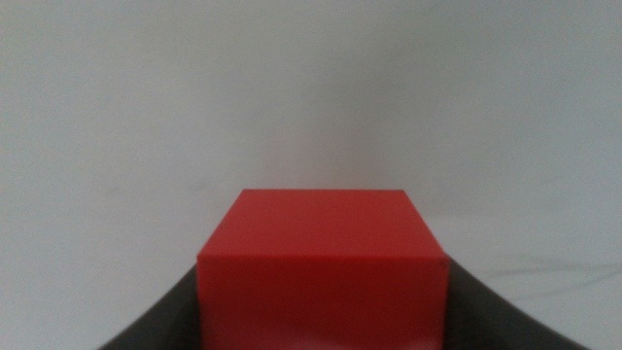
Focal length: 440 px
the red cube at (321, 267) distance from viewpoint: 9 cm
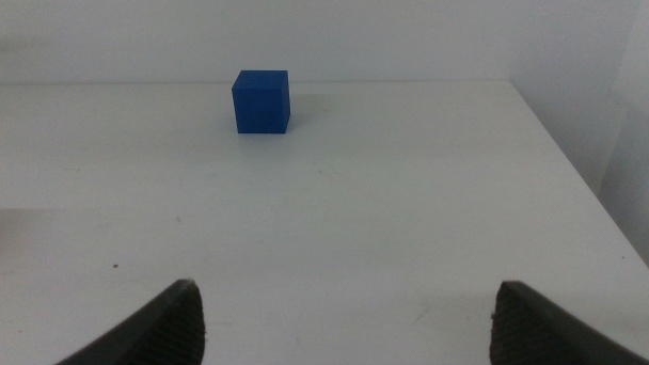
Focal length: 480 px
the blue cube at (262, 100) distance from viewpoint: 49 cm
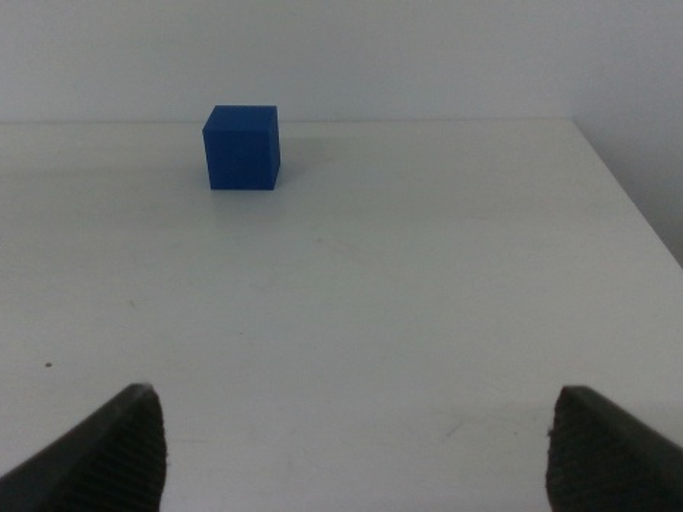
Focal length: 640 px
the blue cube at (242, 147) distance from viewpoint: 50 cm
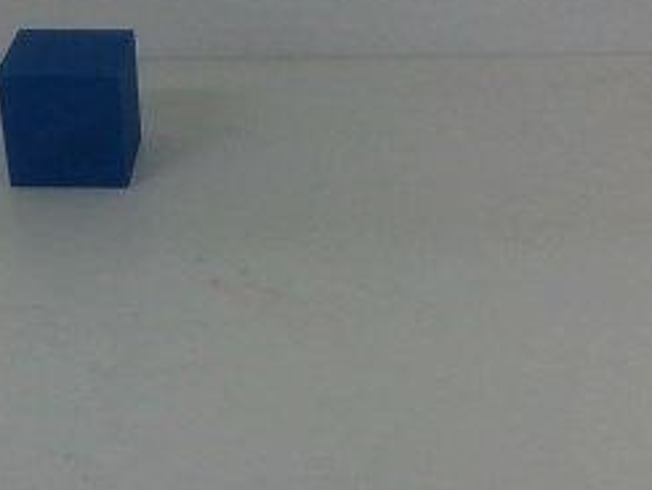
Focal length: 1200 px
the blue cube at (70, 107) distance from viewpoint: 49 cm
